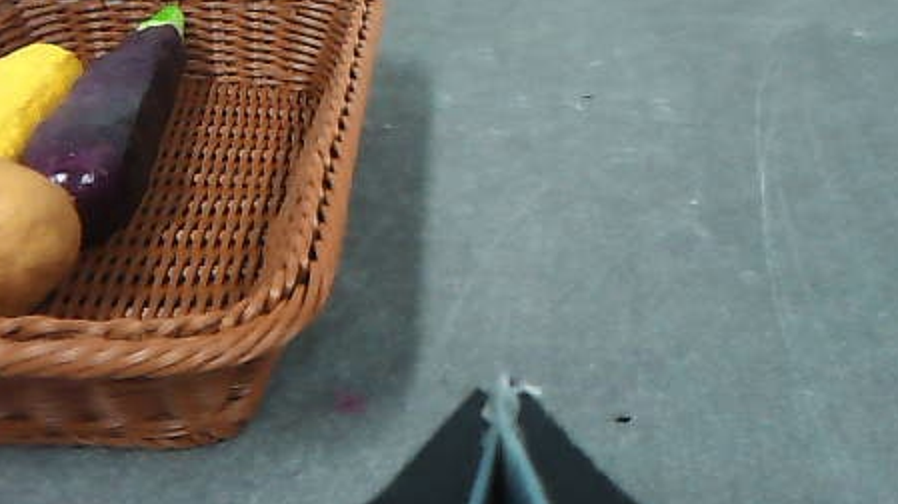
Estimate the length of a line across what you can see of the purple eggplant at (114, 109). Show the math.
Physical span: about 4.1 cm
Edge pixels: (79, 80), (157, 146)
Apparent span = sqrt((157 - 79)^2 + (146 - 80)^2) = 102 px
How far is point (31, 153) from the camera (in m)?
0.32
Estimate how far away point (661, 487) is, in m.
0.27
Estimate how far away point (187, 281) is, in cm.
32.8
